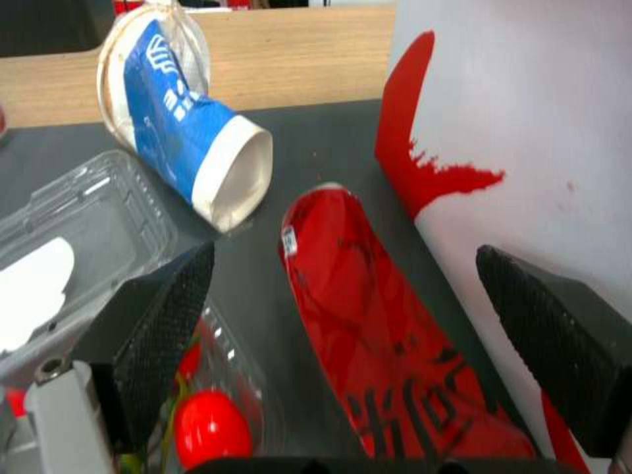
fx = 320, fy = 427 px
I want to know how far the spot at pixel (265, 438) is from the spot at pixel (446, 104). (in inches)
roughly 5.8 in
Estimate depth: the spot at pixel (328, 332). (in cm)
roughly 13.4 cm
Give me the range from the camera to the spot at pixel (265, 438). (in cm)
roughly 15.2 cm
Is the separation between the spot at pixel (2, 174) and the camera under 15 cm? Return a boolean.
false
